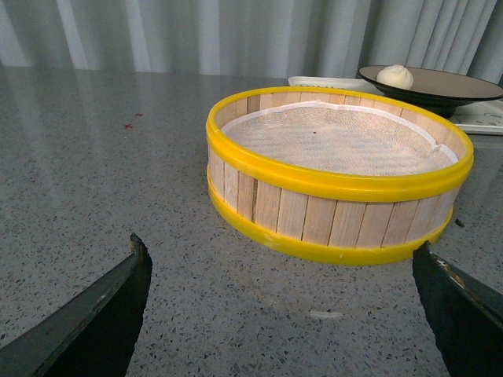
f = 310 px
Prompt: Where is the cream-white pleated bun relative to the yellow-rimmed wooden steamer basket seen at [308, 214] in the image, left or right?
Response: right

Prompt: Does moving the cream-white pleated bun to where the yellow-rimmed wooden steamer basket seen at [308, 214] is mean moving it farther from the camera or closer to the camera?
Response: closer

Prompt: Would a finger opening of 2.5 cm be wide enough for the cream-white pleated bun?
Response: no

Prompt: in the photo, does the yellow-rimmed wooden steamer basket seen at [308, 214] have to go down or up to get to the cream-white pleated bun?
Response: up

